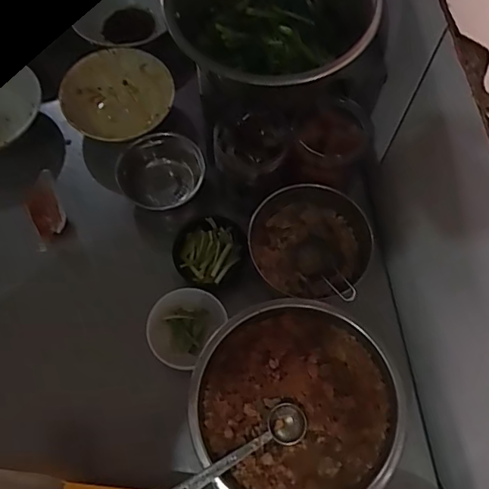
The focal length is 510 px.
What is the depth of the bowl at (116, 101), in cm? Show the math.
Endpoints: (58, 95), (174, 95)
Actual size ~ 17.2 cm
Size in the image = 174 - 58 = 116 px
Distance from the camera = focal length * actual size / size in the image = 510 * 17.2 / 116 = 75.6 cm
